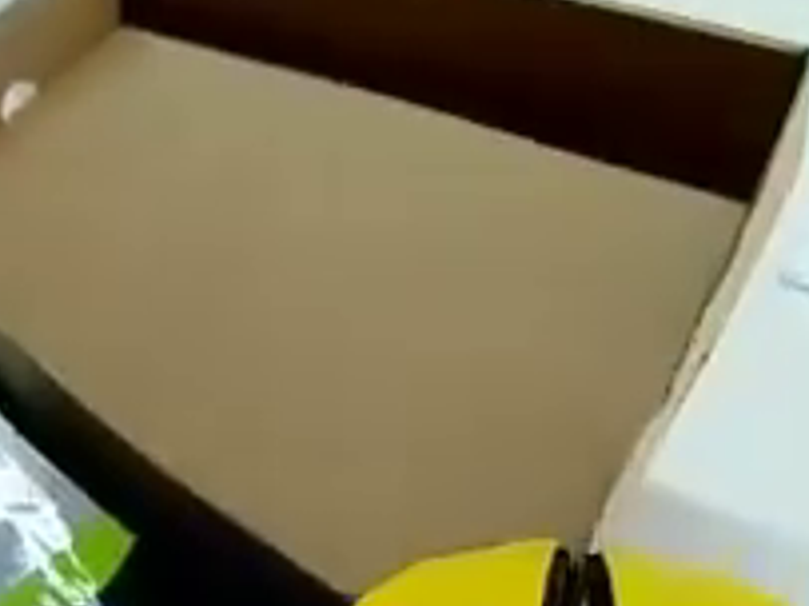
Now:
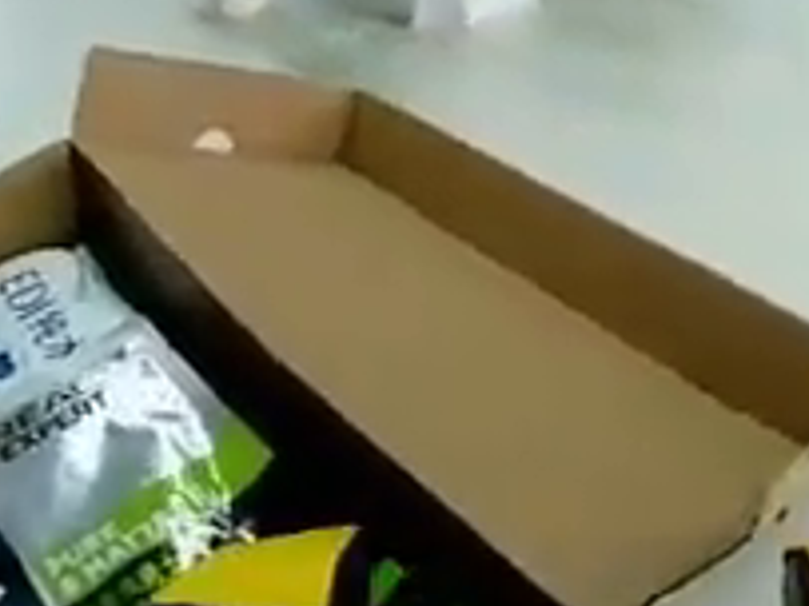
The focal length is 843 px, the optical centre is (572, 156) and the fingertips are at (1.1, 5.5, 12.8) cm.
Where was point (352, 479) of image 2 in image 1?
[211, 552]
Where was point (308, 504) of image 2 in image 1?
[179, 584]
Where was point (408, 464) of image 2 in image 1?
[267, 533]
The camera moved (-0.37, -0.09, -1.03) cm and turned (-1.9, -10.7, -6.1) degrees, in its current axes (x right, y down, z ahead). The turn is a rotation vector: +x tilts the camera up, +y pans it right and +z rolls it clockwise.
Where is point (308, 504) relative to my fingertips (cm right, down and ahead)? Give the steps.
Match in image 1: (179, 584)
Lens distortion: too large to triangulate
Estimated depth ≈ 19.2 cm
Right of the camera ≈ -6.6 cm
Down from the camera ≈ 8.7 cm
Offset = (right, down, depth) − fingertips = (-6.6, 8.7, 19.2) − (1.1, 5.5, 12.8) = (-7.7, 3.2, 6.4) cm
If I closed now, would that point be between the fingertips? no
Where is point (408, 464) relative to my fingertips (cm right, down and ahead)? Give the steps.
Match in image 1: (267, 533)
Lens distortion: too large to triangulate
Estimated depth ≈ 18.0 cm
Right of the camera ≈ -3.7 cm
Down from the camera ≈ 7.0 cm
Offset = (right, down, depth) − fingertips = (-3.7, 7.0, 18.0) − (1.1, 5.5, 12.8) = (-4.8, 1.5, 5.2) cm
If I closed now, would that point be between the fingertips? no
